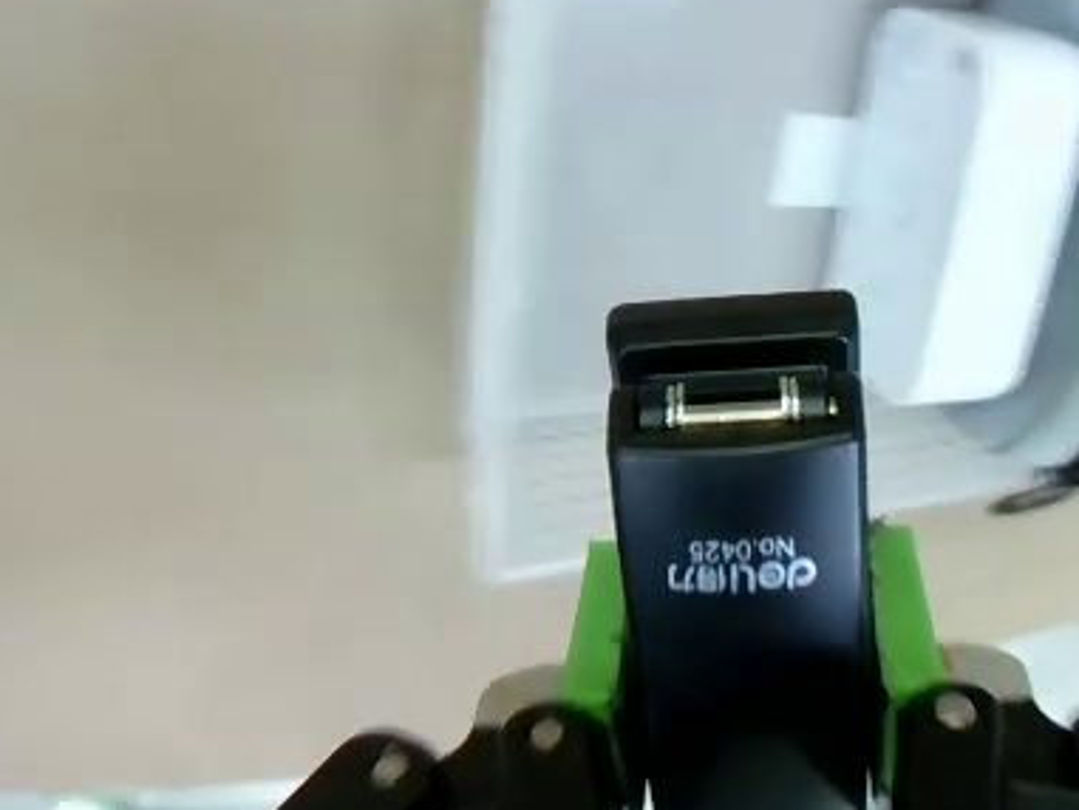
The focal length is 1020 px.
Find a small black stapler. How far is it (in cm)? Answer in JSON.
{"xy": [734, 454], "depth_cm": 11.2}
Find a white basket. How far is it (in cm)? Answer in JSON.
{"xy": [508, 196], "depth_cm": 33.3}
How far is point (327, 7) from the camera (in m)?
0.284
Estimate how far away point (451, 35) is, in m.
0.304
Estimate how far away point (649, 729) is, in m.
0.120
